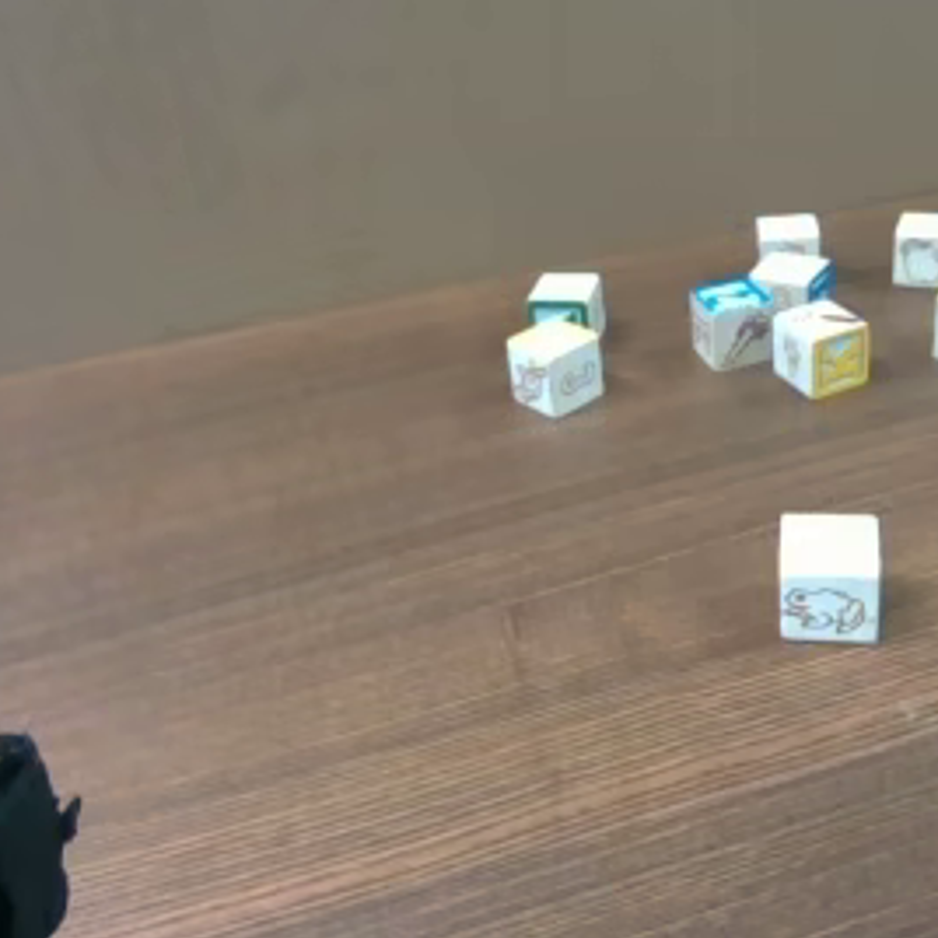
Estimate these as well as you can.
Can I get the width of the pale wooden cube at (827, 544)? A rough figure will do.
0.03 m.
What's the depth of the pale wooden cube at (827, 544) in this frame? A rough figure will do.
0.36 m.
